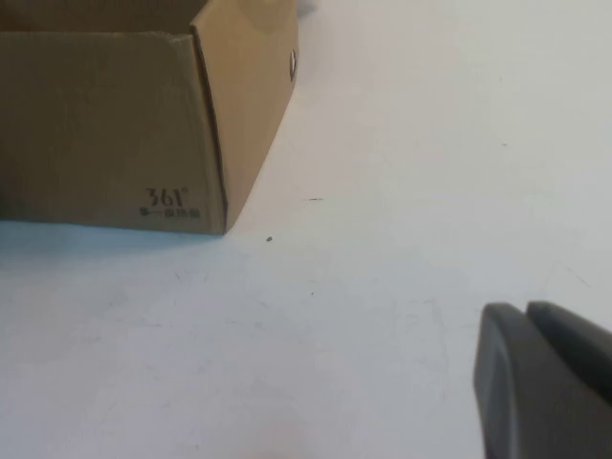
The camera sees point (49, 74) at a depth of 26 cm.
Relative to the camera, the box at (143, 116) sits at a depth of 27 cm.
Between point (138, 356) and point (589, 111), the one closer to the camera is point (138, 356).
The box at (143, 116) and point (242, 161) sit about 7 cm from each other.
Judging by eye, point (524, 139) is 41 cm from the camera.
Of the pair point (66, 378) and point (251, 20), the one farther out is point (251, 20).
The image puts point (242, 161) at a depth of 33 cm.
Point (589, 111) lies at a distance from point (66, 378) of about 40 cm.
